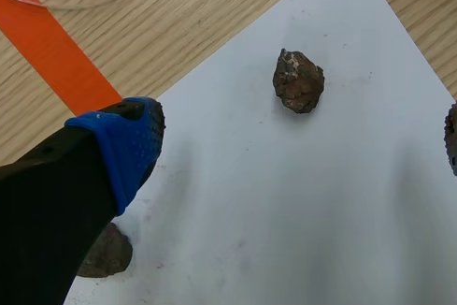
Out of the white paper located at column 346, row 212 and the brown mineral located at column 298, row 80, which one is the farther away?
the white paper
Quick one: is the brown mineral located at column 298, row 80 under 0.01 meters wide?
no
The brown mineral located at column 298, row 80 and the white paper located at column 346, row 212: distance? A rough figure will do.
roughly 0.07 meters
